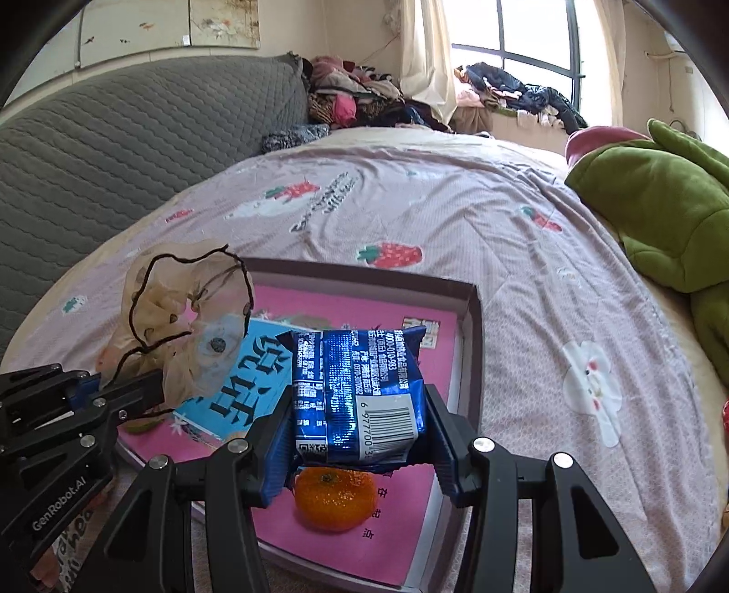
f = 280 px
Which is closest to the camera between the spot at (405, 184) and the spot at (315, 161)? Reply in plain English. The spot at (405, 184) is nearer the lens.
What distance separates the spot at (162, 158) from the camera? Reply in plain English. About 61.8cm from the camera.
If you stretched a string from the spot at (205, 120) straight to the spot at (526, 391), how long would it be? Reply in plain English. Somewhere around 120.5cm.
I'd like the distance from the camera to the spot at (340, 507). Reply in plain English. Looks like 10.6cm.
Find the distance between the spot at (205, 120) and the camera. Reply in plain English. Roughly 72.9cm.
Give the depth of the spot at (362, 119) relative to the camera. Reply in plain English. Depth: 140.3cm.
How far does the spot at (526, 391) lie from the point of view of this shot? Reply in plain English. Roughly 17.3cm from the viewpoint.
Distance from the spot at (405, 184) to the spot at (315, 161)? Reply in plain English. Just about 31.9cm.
